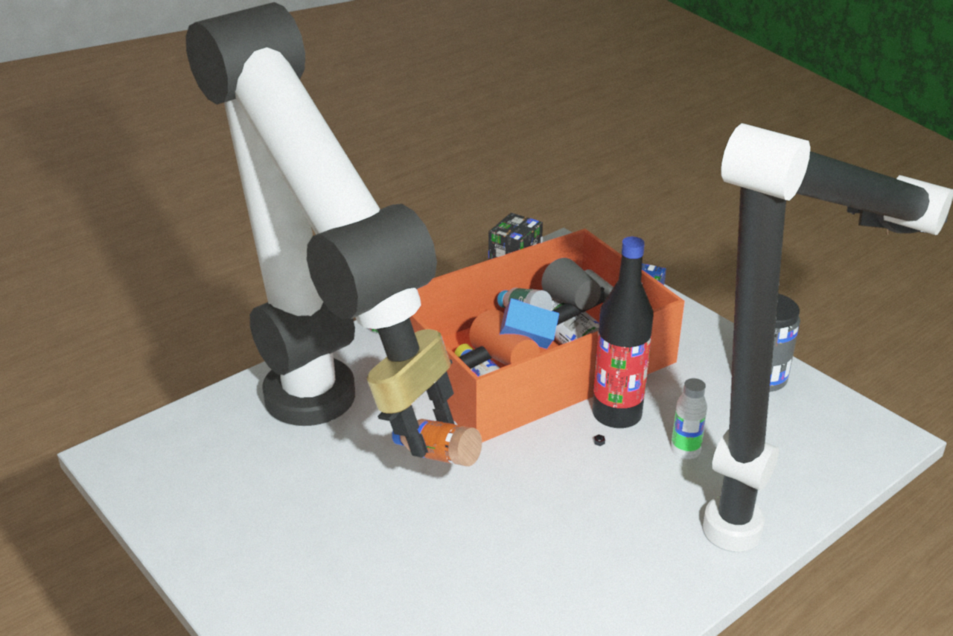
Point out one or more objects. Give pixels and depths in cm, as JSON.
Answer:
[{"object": "cup", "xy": [570, 284], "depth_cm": 173.7}, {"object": "bottle", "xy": [447, 441], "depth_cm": 140.3}]

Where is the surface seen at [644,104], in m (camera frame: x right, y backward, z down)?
(0.630, -4.161, -0.800)

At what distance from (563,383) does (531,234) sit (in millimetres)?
322

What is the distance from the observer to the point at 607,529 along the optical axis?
4.872 ft

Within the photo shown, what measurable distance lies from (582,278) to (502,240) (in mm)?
194

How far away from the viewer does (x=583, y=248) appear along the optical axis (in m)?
1.91

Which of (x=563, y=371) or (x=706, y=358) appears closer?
(x=563, y=371)

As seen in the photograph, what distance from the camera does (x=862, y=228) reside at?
3411mm

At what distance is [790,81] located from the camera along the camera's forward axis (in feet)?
14.24

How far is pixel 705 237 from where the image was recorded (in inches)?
132.55

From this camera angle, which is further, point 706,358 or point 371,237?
point 706,358

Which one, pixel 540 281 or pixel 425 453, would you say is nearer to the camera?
pixel 425 453

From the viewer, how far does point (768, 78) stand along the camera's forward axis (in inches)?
171.81

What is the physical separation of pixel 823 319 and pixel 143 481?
2.04 m

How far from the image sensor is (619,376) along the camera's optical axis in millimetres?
1599

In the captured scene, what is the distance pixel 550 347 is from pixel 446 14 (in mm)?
3446

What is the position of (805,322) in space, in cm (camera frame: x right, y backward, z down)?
(89.1, -300.0, 1.1)

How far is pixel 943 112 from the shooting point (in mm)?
3911
